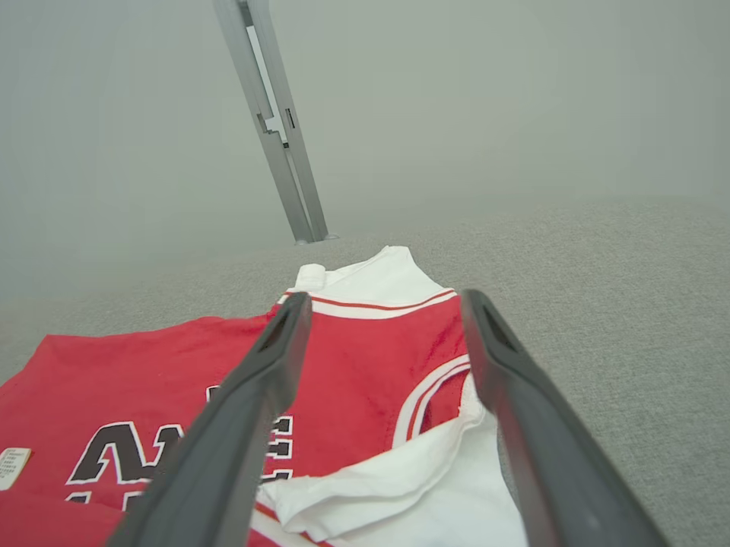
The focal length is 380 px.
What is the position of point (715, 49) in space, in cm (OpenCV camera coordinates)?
(59.8, -38.2, 59.7)

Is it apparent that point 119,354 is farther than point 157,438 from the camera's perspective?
Yes

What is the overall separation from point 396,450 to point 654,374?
171 millimetres

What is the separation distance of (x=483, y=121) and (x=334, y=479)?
2.171 feet

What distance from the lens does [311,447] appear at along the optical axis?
0.23 meters

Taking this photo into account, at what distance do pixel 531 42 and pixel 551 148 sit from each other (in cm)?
19.0

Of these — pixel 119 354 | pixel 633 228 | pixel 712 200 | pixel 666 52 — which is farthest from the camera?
pixel 712 200

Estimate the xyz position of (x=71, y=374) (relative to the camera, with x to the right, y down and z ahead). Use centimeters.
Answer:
(-26.5, 9.2, 33.7)

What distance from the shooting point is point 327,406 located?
254 millimetres

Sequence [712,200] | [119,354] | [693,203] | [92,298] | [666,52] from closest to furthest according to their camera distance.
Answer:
[119,354] < [693,203] < [92,298] < [666,52] < [712,200]

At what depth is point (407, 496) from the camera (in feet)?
0.62

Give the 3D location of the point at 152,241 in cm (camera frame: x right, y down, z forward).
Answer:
(-47.0, -7.1, 83.5)

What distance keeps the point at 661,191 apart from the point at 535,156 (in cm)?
27.7

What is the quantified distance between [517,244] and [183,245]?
2.360 feet

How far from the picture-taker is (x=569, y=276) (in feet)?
1.07

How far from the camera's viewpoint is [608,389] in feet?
0.75

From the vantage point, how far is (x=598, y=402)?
223 mm

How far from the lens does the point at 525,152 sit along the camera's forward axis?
704 millimetres

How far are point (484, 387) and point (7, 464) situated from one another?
1.187 ft

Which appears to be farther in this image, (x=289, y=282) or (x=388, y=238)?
(x=388, y=238)

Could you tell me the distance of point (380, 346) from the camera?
0.29m

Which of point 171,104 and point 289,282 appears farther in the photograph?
point 171,104

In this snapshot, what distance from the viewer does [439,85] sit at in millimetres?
651
